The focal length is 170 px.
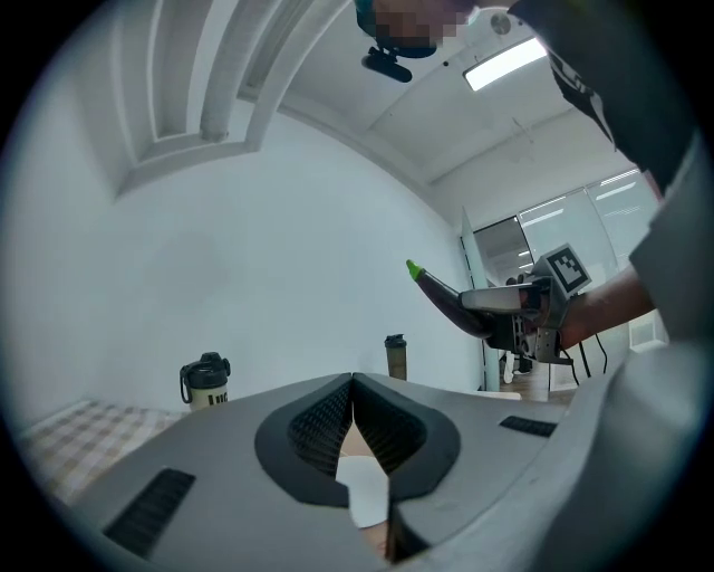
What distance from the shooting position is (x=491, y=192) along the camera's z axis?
2.16m

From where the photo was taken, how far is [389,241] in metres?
1.21

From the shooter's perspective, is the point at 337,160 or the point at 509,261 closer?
the point at 337,160

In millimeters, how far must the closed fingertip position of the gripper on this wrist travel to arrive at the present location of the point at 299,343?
578

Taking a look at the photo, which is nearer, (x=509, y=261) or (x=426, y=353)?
(x=426, y=353)

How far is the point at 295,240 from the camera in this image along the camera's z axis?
2.332 ft

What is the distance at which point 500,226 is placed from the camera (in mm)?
2433

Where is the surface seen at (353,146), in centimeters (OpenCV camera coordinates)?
(-4.3, -140.0, 141.8)

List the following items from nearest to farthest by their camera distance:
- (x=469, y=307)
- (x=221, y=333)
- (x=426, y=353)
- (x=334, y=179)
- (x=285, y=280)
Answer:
(x=469, y=307), (x=221, y=333), (x=285, y=280), (x=334, y=179), (x=426, y=353)

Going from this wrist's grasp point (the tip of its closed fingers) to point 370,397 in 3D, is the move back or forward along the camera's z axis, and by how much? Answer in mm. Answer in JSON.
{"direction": "back", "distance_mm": 31}

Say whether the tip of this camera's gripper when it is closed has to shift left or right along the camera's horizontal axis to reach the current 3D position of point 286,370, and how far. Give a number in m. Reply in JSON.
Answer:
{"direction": "left", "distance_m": 0.268}

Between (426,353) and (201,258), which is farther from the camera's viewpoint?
(426,353)

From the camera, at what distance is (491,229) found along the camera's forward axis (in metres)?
2.54

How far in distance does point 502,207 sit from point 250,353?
3.54 m

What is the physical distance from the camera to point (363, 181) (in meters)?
1.22

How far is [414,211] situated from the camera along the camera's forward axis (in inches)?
67.22

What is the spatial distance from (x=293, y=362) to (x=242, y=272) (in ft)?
1.26

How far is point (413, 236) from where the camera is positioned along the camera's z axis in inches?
58.99

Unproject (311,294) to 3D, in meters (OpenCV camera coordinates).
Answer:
(-0.194, 0.038, 0.702)

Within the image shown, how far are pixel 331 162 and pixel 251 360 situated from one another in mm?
1265

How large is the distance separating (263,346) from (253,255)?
34.1cm

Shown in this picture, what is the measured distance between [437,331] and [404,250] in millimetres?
752

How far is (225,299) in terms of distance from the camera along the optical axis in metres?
0.48

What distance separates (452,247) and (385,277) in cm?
177.5

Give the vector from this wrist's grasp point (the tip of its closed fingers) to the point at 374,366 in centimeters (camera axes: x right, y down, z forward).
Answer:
(7.9, 36.5, 70.3)

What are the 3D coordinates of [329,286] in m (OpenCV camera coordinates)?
(-0.128, 0.005, 0.768)

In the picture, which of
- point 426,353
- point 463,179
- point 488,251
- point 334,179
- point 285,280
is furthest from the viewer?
point 488,251
